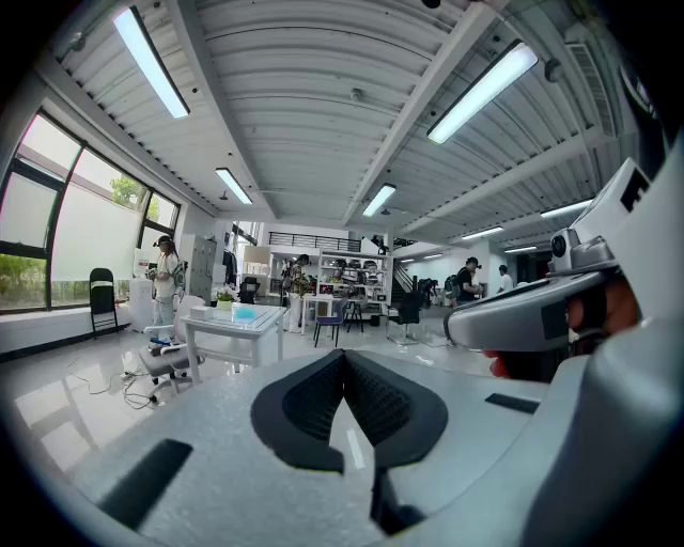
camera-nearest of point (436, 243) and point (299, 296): point (299, 296)
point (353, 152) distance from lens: 2.0 m
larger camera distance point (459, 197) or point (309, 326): point (309, 326)
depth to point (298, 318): 3.3 m
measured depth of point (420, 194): 2.9 m
